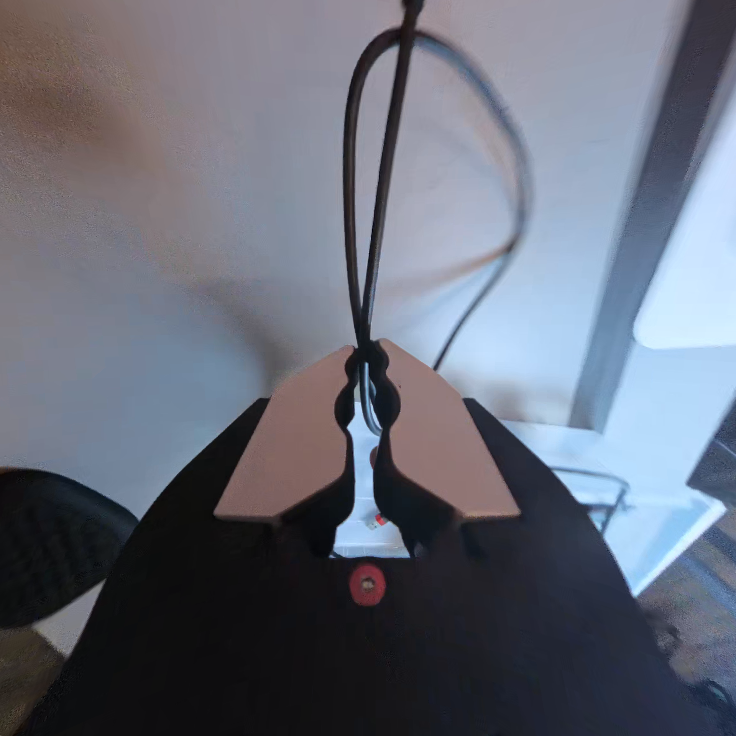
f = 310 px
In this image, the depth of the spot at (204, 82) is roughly 6.1 inches.
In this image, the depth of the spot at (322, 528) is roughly 2.9 inches.
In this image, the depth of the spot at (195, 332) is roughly 8.3 inches.
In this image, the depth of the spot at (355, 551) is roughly 13.5 inches.
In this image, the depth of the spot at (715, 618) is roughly 103.6 inches.
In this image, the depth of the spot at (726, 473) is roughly 43.7 inches.
